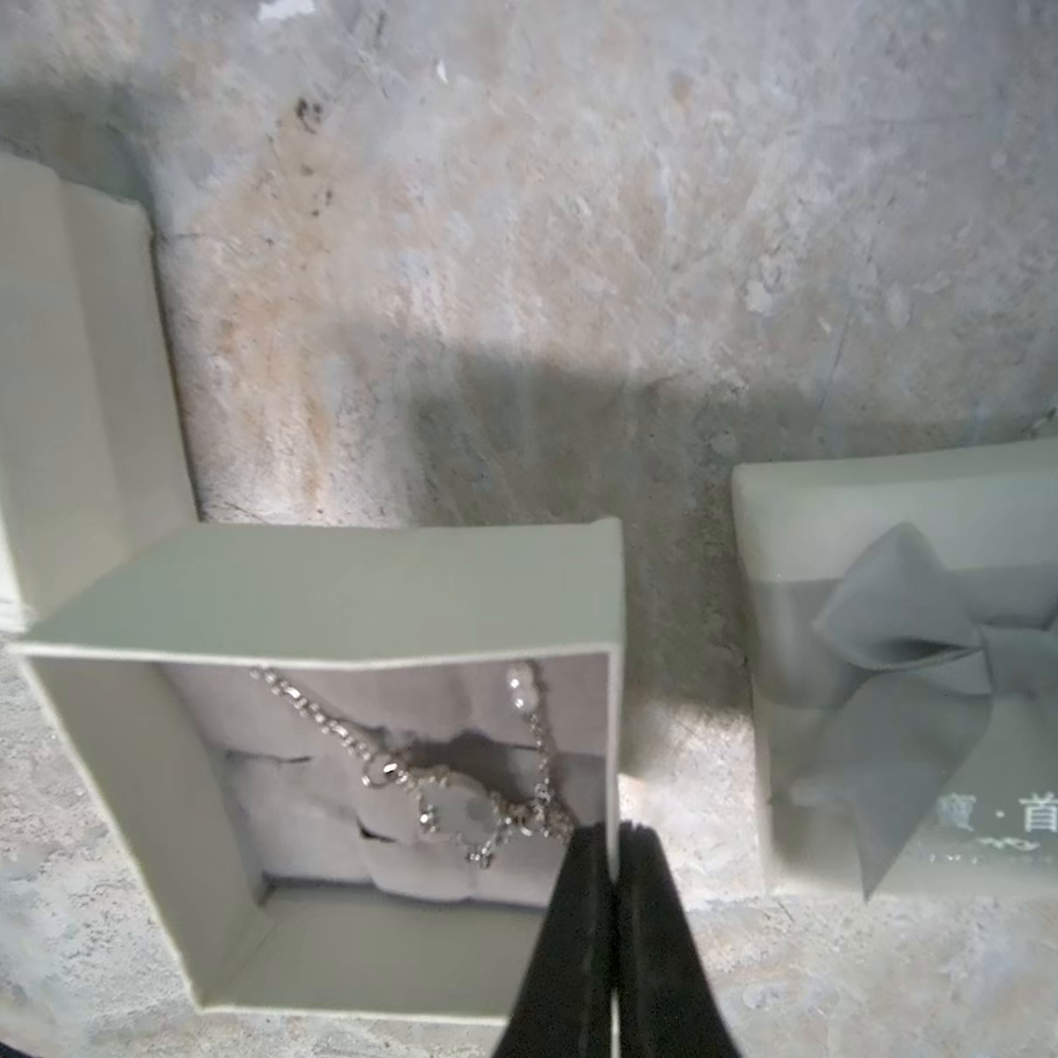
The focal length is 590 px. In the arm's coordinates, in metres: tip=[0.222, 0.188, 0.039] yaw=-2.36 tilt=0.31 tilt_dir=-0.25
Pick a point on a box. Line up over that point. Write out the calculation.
Box: at (4, 413)
Spot straight below the gripper: (635, 738)
Gap right in the picture ≈ -0.103 m
Gap up in the picture ≈ 0.065 m
Picture right, in the arm's axes = (cos(yaw), sin(yaw)) = (cos(-2.36), sin(-2.36)) = (-0.710, -0.704)
Picture up, in the arm's axes = (-sin(yaw), cos(yaw)) = (0.704, -0.710)
Move = gap right × picture right + gap up × picture up = -0.103 × (-0.710, -0.704) + 0.065 × (0.704, -0.710) = (0.119, 0.026) m
New position = tip + move = (0.222, 0.188) + (0.119, 0.026) = (0.341, 0.214) m
Distance to move = √(0.119² + 0.026²) = 0.122 m
Lined up before the move (within 0.02 m)? 0.122 ≥ 0.02, so no
